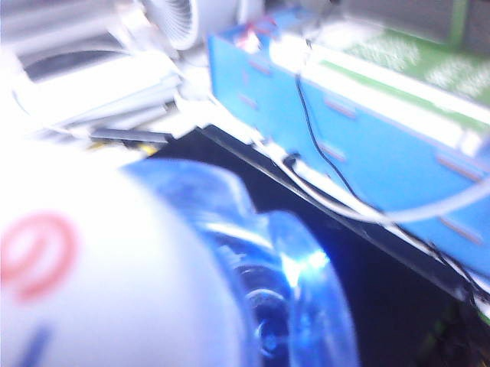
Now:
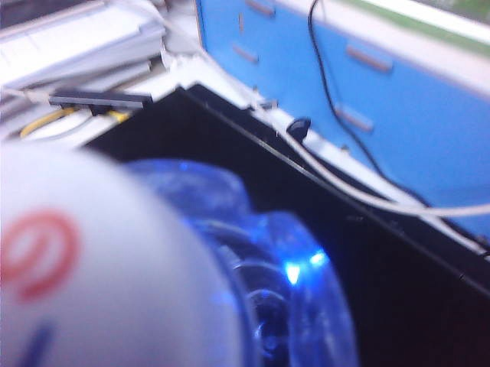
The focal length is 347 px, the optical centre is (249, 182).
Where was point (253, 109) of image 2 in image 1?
[255, 144]
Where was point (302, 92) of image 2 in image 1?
[293, 131]
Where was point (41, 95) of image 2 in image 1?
[82, 132]
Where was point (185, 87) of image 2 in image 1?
[201, 127]
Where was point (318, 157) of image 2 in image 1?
[306, 180]
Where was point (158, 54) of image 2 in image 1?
[172, 99]
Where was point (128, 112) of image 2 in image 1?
[155, 146]
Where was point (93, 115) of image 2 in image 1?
[126, 148]
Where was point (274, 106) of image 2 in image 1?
[271, 142]
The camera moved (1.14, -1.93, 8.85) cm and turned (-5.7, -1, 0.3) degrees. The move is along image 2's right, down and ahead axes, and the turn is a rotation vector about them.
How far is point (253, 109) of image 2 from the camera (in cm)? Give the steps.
Match in image 1: (255, 144)
Lens distortion: small
Corrected for the turn = (255, 144) rotated by (5.7, 1, -0.3) degrees = (261, 108)
Parallax in x = 261 − 253 = 8 px, too small to triangulate
Depth ≈ 37.5 cm
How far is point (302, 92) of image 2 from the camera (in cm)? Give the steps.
Match in image 1: (293, 131)
Lens distortion: small
Corrected for the turn = (293, 131) rotated by (5.7, 1, -0.3) degrees = (300, 95)
Parallax in y = 95 − 92 = 3 px, too small to triangulate
Depth ≈ 35.6 cm
